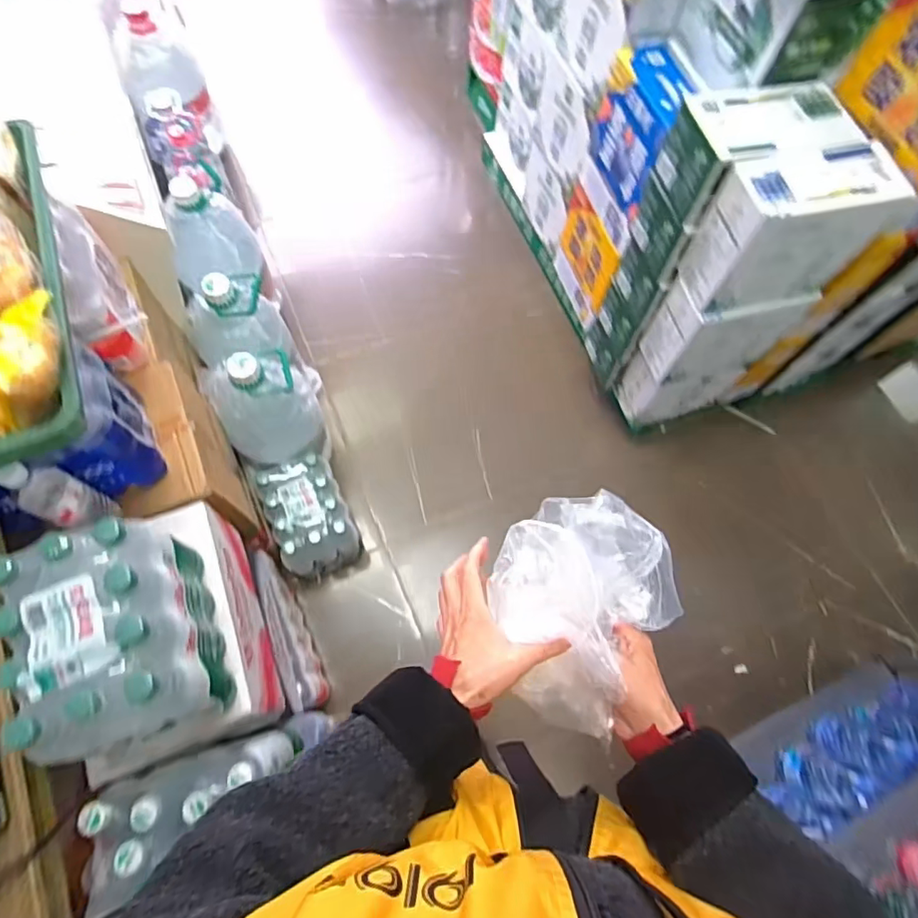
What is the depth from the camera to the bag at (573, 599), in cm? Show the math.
Edge pixels: (629, 506), (521, 699)
True size across the view ≈ 19.3 cm
Size in the image = √((629 - 521)² + (699 - 506)²) = 221 px
Focal length ≈ 550 px
Distance = focal length × true size / size in the image = 550 × 19.3 / 221 = 48.0 cm
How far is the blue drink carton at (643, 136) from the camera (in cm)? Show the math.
Edge pixels: (674, 51), (604, 181)
True size across the view ≈ 32.1 cm
Size in the image = √((674 - 604)² + (181 - 51)²) = 148 px
Distance = focal length × true size / size in the image = 550 × 32.1 / 148 = 119.3 cm
